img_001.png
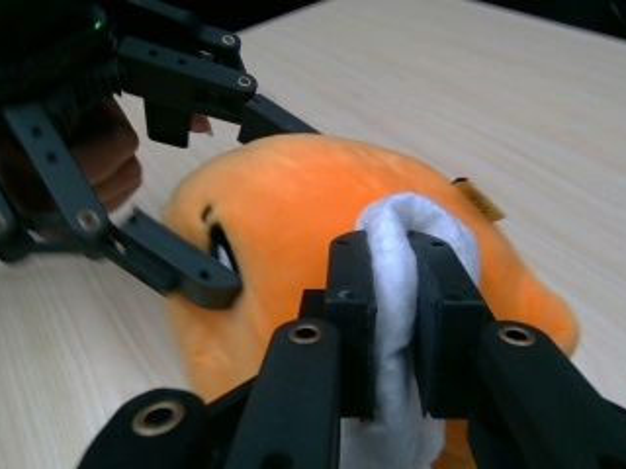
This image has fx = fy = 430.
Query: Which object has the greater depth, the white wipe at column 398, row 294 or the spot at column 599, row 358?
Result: The spot at column 599, row 358.
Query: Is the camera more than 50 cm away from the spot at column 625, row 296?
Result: No.
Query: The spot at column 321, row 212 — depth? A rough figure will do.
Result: 11 cm.
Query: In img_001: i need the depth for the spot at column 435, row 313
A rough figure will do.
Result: 7 cm.
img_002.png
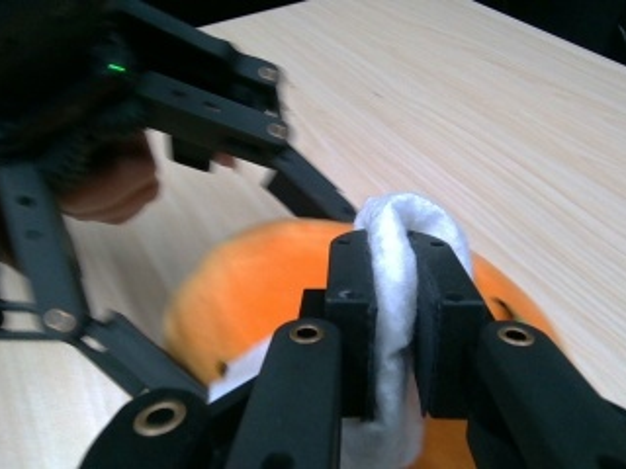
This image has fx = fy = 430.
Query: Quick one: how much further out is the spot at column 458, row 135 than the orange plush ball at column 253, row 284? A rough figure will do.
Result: 24 cm.
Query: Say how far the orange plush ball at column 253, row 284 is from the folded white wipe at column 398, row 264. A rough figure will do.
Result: 4 cm.
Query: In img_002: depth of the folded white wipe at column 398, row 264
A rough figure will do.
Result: 9 cm.
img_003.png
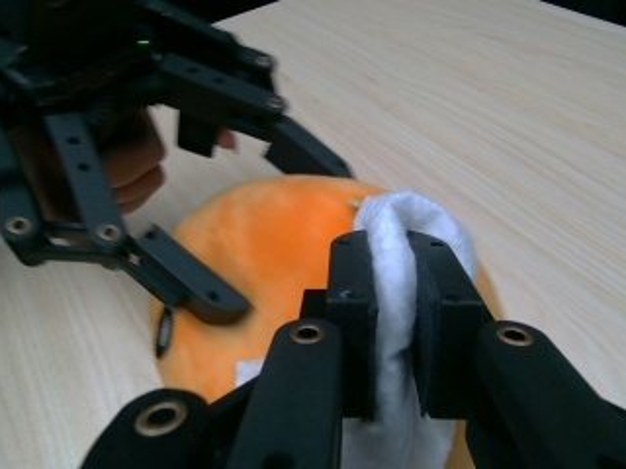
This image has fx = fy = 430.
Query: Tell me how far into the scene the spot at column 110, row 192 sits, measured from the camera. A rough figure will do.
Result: 14 cm.
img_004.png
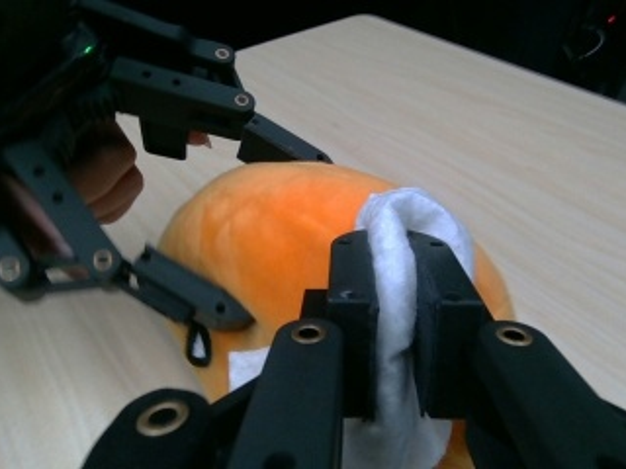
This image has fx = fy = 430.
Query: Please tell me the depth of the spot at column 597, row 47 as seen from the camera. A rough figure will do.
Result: 146 cm.
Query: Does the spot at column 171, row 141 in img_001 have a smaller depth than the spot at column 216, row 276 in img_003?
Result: No.
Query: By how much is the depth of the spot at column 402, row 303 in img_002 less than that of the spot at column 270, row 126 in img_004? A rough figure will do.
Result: 9 cm.
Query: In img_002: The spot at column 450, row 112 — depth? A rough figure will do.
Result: 37 cm.
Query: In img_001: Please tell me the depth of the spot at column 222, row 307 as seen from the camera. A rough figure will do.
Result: 12 cm.
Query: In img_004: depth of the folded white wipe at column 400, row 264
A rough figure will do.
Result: 9 cm.
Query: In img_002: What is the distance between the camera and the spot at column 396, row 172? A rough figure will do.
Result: 32 cm.
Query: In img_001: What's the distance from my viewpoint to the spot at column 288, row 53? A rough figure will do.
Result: 48 cm.
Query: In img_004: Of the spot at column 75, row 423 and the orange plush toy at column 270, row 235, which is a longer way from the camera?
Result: The spot at column 75, row 423.
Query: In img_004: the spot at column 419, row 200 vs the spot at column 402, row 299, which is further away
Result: The spot at column 419, row 200.
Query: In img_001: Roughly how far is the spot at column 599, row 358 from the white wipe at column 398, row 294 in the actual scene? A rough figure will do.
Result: 17 cm.
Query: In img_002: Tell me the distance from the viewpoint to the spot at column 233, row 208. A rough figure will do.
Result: 30 cm.
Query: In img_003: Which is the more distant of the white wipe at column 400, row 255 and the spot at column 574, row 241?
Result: The spot at column 574, row 241.
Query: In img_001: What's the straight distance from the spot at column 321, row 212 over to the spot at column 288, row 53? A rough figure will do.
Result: 42 cm.
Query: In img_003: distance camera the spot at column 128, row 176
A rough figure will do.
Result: 19 cm.
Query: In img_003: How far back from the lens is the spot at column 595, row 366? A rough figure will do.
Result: 19 cm.
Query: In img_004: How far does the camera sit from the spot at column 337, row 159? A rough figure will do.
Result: 38 cm.
